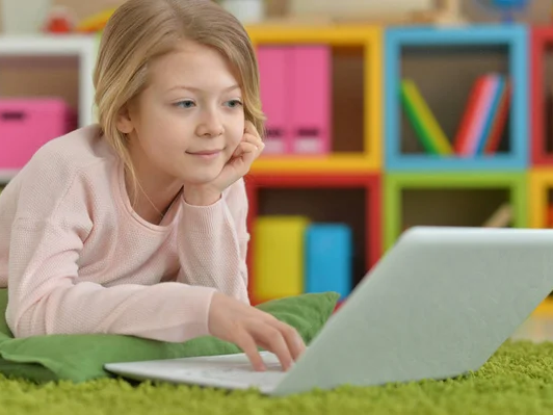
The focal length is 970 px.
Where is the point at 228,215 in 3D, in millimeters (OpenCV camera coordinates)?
(-65, 11, 1300)

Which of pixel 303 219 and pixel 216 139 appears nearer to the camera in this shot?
pixel 216 139

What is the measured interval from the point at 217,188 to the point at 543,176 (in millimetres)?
1672

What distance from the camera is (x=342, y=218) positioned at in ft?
10.3

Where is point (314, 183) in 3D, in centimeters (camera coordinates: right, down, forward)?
(11, -7, 282)

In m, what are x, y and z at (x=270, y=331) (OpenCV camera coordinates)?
(-0.01, 0.12, 0.95)

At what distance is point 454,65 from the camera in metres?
3.08

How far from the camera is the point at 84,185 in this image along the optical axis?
1.22m

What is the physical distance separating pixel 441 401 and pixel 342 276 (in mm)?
1890

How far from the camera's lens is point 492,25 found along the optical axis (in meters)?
2.82

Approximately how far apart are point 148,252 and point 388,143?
156 centimetres

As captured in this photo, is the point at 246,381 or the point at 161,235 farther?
the point at 161,235

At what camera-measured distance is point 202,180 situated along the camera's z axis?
1213 millimetres

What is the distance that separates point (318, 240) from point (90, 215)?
1567 mm

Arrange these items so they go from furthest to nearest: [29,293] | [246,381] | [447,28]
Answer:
[447,28], [29,293], [246,381]

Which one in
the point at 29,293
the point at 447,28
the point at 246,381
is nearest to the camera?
the point at 246,381

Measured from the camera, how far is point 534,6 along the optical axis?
3.07 meters

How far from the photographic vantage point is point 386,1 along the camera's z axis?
2857 millimetres

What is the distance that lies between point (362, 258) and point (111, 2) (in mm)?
1211

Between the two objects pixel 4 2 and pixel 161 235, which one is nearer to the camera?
pixel 161 235

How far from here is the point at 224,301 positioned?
3.29ft

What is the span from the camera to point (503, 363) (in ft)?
3.89

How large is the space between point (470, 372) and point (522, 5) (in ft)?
6.75
